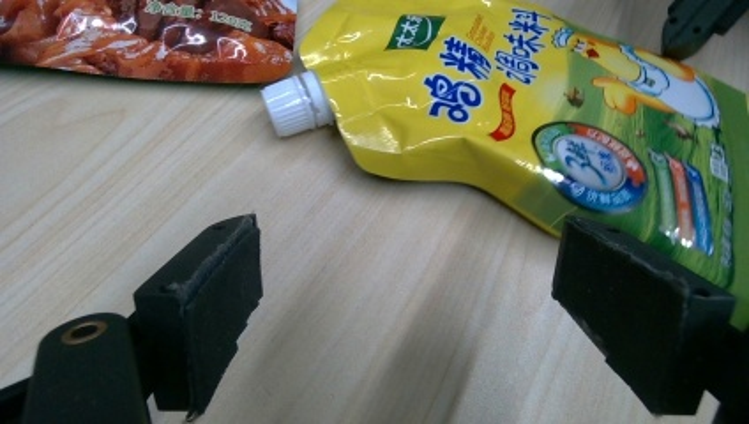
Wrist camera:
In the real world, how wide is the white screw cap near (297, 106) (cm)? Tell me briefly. The true width of the white screw cap near (297, 106) is 2.2 centimetres.
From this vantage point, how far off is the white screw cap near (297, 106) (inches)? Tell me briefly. The range from the camera to the white screw cap near (297, 106) is 5.7 inches.
